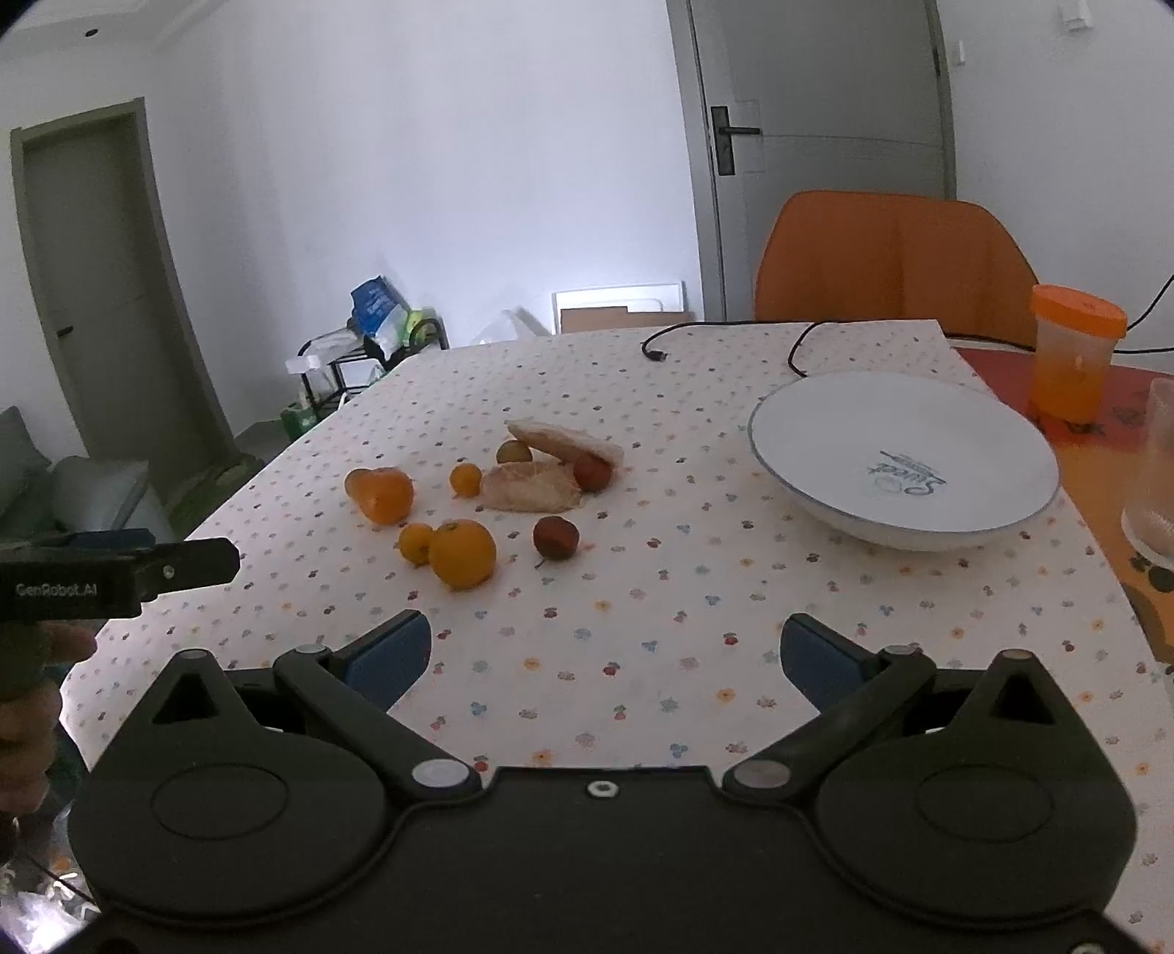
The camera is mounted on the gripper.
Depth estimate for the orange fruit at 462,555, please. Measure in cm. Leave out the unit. 29.1
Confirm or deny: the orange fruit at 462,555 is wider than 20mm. yes
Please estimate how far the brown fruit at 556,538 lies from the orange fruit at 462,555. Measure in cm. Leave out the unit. 5.3
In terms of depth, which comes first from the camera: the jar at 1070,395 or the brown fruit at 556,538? brown fruit
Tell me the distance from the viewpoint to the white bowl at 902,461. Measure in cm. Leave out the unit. 33.7
